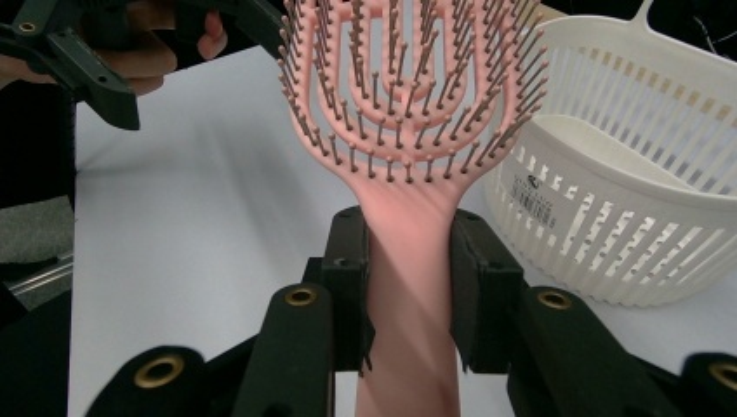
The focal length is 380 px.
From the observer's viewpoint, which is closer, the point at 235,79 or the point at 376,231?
the point at 376,231

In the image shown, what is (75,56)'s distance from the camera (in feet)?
0.49

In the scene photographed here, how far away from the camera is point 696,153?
0.695ft

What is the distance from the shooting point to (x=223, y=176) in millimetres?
332

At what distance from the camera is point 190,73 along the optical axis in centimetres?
46.5

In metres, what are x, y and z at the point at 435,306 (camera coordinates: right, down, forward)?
(0.014, 0.020, 0.078)

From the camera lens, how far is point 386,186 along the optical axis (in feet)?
0.26

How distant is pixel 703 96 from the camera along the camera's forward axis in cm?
19.9

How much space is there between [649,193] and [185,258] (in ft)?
0.92

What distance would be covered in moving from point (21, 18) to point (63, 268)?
1188mm

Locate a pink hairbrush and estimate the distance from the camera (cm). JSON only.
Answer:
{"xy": [409, 131], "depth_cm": 8.0}

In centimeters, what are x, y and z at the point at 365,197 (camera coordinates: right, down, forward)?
(0.0, -0.2, 8.1)

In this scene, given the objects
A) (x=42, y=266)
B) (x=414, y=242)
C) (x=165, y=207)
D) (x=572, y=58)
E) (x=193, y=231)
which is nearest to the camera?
(x=414, y=242)

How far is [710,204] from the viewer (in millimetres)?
140

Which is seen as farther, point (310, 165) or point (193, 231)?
point (310, 165)

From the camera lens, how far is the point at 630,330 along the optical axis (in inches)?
8.15

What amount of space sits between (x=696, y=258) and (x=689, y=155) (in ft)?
0.26

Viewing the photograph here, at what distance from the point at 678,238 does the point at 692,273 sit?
0.04 metres
